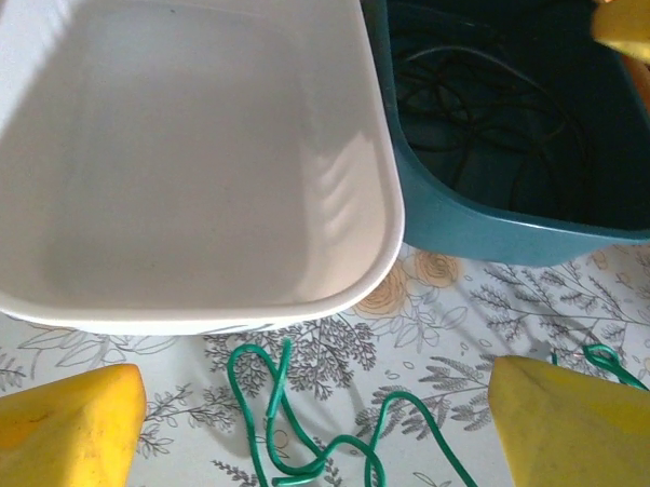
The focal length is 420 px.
How far ahead of the fingertips is the teal bin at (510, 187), measured along the gripper's pointing direction? Roughly is fine. Tell me briefly.
About 0.19 m along the axis.
Say whether the teal bin is left of the gripper.
No
